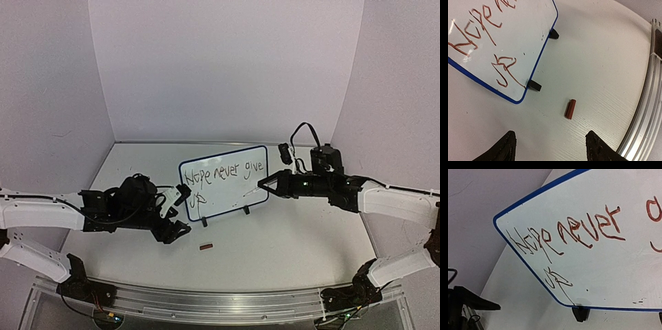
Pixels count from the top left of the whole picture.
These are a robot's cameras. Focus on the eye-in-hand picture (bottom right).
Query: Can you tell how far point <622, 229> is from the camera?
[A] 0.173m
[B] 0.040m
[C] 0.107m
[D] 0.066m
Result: A
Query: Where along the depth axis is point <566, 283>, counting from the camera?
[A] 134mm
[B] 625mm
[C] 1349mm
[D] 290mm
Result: D
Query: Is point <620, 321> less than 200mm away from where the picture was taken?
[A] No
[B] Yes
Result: A
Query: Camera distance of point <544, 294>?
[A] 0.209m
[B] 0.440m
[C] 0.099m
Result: B
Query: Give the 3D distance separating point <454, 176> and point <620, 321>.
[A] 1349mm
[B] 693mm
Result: B
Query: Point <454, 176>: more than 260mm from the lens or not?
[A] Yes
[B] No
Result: A
